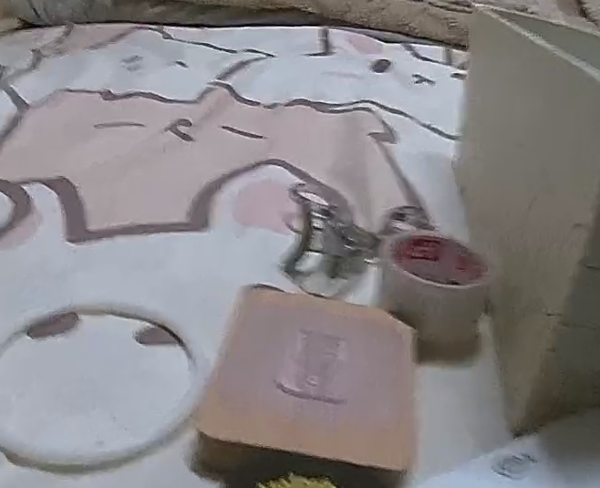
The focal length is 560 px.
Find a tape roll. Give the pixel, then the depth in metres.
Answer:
[434, 274], 0.215 metres

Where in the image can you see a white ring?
[87,383]

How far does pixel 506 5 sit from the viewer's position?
769 mm

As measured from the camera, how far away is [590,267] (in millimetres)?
137

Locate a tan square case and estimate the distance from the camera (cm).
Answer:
(315, 383), 16.6 cm

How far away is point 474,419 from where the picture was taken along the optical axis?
175 millimetres

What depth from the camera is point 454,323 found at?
20.0cm

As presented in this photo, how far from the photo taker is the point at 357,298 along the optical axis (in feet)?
0.732

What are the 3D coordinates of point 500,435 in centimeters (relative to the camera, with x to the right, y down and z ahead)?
(6.7, 5.9, 16.9)

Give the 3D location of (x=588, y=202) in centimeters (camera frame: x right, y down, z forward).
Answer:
(7.5, -1.6, 13.5)

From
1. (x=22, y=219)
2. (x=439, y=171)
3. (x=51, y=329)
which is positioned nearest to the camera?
(x=51, y=329)

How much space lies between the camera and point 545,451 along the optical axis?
0.470ft

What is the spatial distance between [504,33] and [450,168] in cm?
14.7

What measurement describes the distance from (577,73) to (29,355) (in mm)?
199

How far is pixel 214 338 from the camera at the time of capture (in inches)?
7.76

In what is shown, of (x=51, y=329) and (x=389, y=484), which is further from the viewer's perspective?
(x=51, y=329)

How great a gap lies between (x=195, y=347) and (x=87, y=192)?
152mm

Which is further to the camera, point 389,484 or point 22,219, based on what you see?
point 22,219

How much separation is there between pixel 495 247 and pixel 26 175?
267 mm

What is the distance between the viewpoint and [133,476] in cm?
13.9
